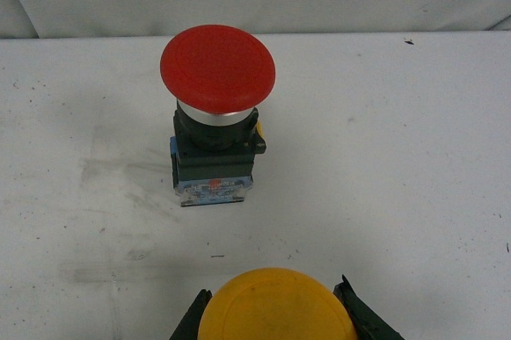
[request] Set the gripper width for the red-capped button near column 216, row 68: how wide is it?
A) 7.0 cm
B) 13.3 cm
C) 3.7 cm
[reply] C) 3.7 cm
